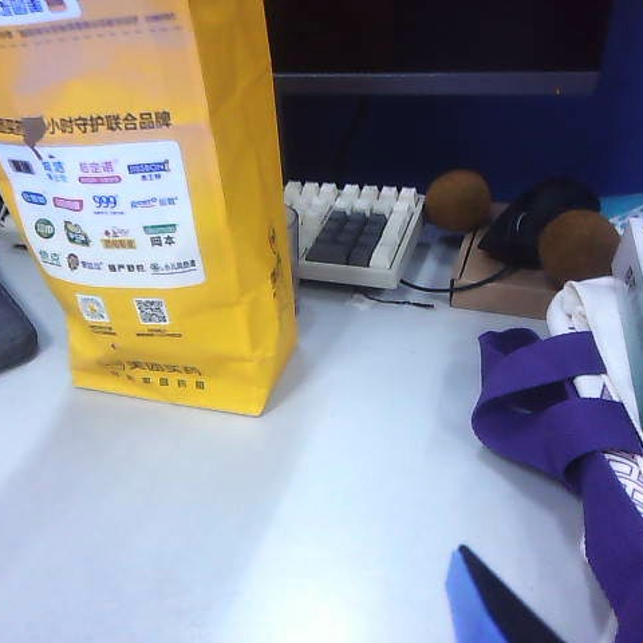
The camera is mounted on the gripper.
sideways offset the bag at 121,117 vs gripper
Left: 7.3cm.
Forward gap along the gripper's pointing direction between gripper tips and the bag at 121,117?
Roughly 25.2cm.
